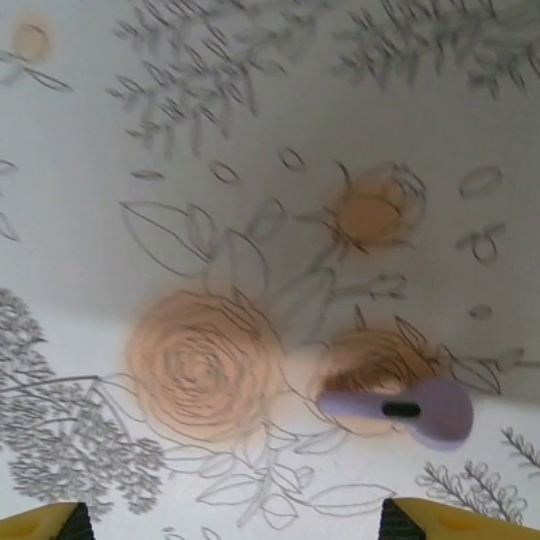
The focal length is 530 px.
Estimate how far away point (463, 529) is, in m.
0.076
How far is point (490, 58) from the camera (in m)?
0.104
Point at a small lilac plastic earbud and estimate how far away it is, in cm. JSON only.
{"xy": [435, 411], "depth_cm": 11.4}
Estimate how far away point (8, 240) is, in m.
0.138
